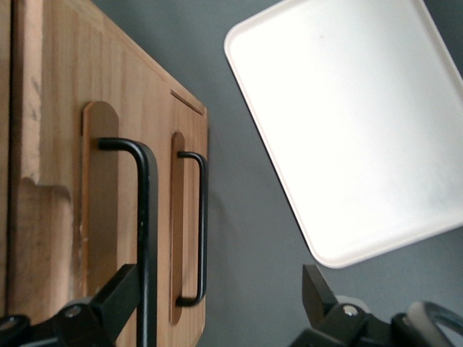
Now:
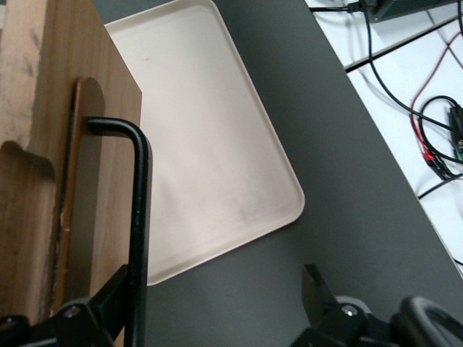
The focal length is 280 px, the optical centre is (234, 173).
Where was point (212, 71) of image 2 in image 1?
[395, 44]
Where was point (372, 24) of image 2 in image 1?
out of view
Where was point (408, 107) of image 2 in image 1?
out of view
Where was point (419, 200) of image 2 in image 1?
out of view
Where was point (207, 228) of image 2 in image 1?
[391, 214]
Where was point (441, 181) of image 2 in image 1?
out of view
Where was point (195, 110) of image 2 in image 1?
[377, 90]
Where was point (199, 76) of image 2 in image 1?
[380, 51]
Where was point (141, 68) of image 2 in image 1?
[315, 48]
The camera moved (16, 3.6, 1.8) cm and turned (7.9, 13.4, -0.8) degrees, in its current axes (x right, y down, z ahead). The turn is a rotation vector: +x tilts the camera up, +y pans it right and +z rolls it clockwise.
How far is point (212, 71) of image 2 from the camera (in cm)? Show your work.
Same point in image 1: (395, 44)
Lens distortion: small
Without the rotation = (395, 44) rotated by (-7.9, -13.4, 0.8) degrees = (313, 99)
Parallax in x = 313 − 212 = 101 px
Pixels from centre = 313 − 234 = 79 px
Depth = (focal length × move right − pixels from centre × move ahead) ÷ parallax = (280 × 16 − 79 × 1.8) ÷ 101 = (4480 − 142.2) ÷ 101 = 4337.8 ÷ 101 = 42.9 cm
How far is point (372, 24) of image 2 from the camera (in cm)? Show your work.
Same point in image 1: out of view, so can't triangulate
Depth ≈ 49.4 cm
